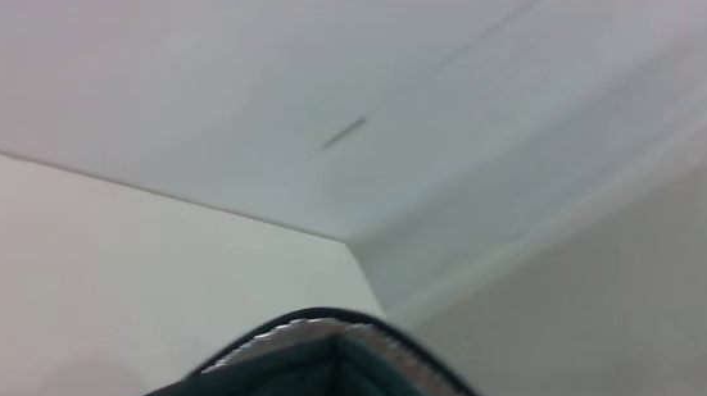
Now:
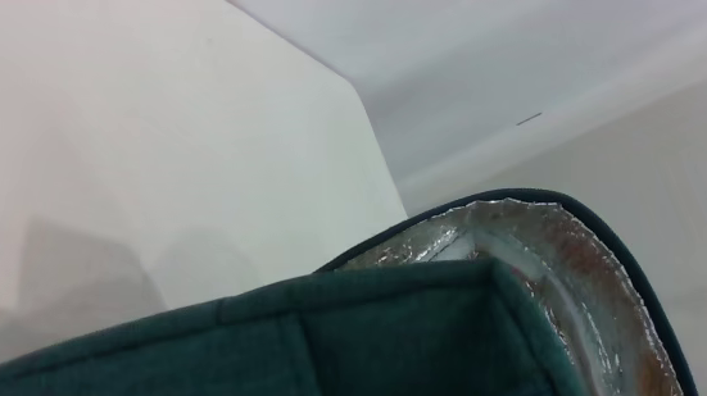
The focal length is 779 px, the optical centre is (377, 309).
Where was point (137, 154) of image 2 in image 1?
[149, 378]
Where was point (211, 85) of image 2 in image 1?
[208, 292]
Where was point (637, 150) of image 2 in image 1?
[619, 246]
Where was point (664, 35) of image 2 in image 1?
[617, 156]
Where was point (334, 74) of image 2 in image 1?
[320, 239]
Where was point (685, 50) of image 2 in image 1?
[644, 161]
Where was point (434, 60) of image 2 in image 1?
[407, 213]
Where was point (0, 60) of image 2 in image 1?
[38, 338]
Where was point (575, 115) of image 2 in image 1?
[554, 225]
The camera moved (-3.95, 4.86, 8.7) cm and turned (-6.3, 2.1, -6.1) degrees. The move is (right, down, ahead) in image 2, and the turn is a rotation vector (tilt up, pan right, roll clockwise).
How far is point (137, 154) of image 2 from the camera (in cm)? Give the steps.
Same point in image 1: (149, 378)
Lens distortion: small
Corrected for the turn = (149, 378) rotated by (6.3, -2.1, 6.1) degrees = (117, 266)
Parallax in y = 266 − 154 = 112 px
Pixels from centre = 266 − 309 = -43 px
Depth = (focal length × move down − pixels from centre × move ahead) / parallax = (779 × 4.86 − (-43) × 8.7) / 112 = (3785.94 − (-374.1)) / 112 = 4160.04 / 112 = 37.1 cm
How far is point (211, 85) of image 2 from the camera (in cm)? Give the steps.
Same point in image 1: (208, 292)
Lens distortion: small
Corrected for the turn = (208, 292) rotated by (6.3, -2.1, 6.1) degrees = (183, 186)
Parallax in y = 186 − 85 = 101 px
Pixels from centre = 186 − 309 = -123 px
Depth = (focal length × move down − pixels from centre × move ahead) / parallax = (779 × 4.86 − (-123) × 8.7) / 101 = (3785.94 − (-1070.1)) / 101 = 4856.04 / 101 = 48.1 cm
